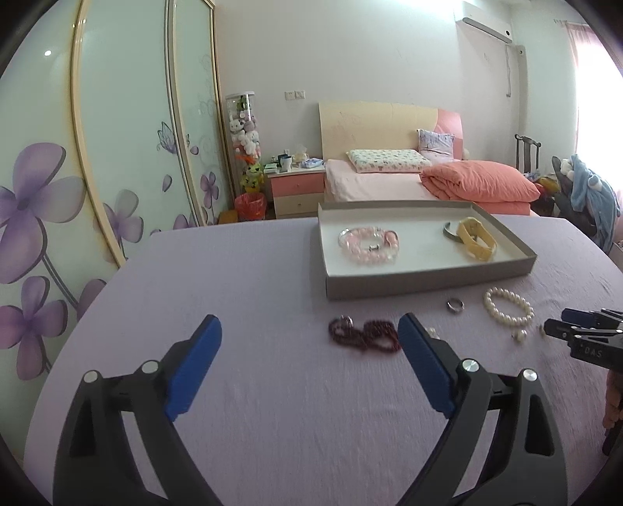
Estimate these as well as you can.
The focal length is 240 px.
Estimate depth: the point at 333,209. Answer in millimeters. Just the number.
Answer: 417
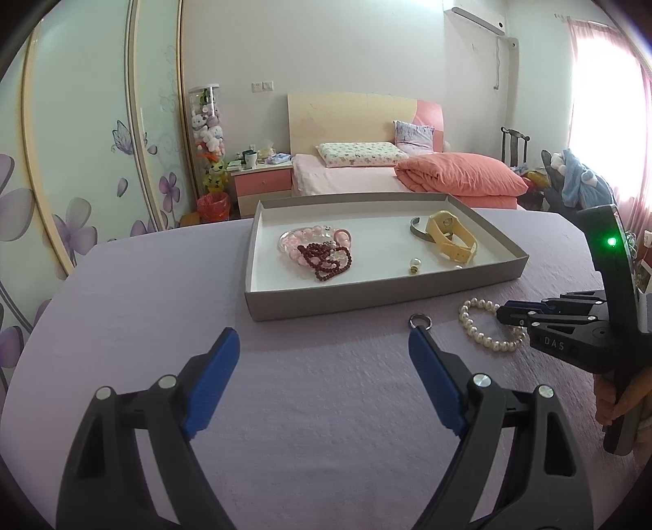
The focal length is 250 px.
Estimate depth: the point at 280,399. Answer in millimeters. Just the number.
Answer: 157
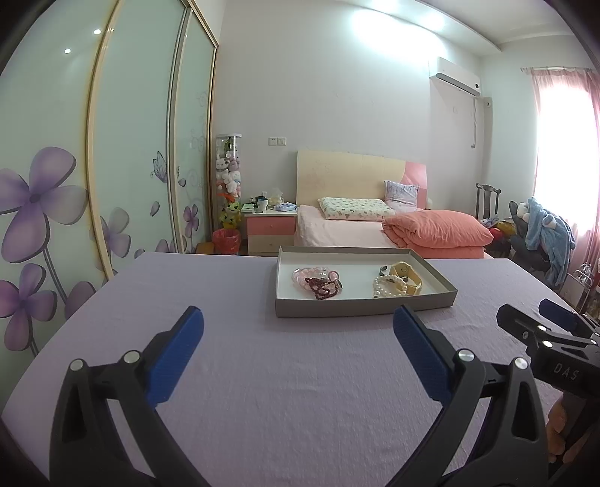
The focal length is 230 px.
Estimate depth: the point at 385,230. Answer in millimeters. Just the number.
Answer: 1688
